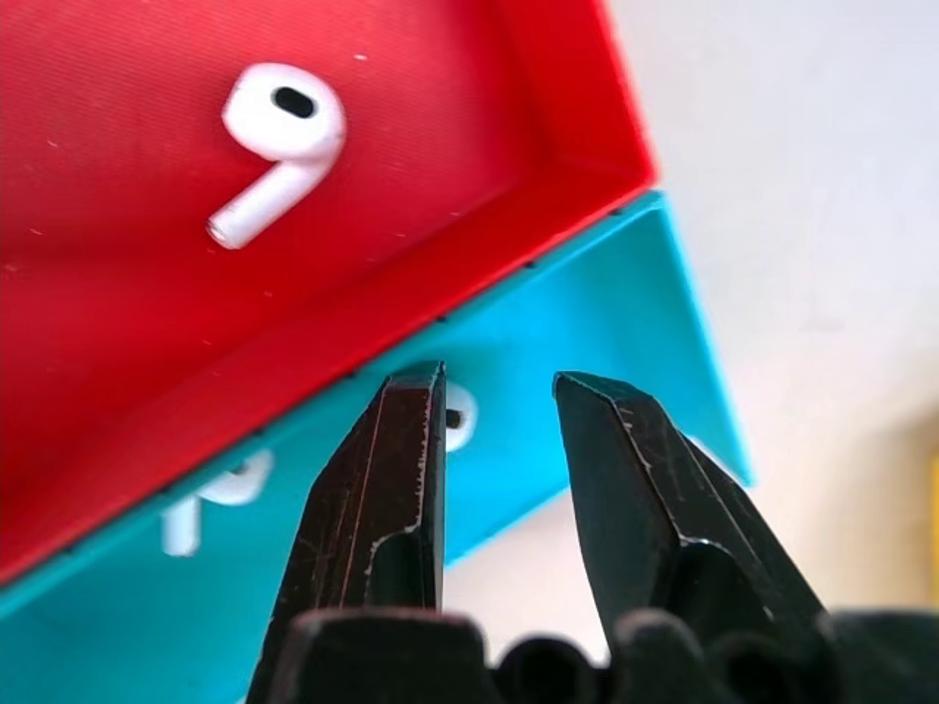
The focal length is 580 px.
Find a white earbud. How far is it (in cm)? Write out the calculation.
Pixel: (275, 145)
Opposite edges: (271, 224), (290, 67)
Apparent span = √((290 - 271)² + (224 - 67)²) = 158 px
Physical span ≈ 2.6 cm
Depth = focal length · physical span / apparent span = 580 · 2.6 / 158 = 9.5 cm
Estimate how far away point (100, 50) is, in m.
0.090
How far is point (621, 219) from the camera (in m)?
0.093
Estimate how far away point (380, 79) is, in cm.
10.4
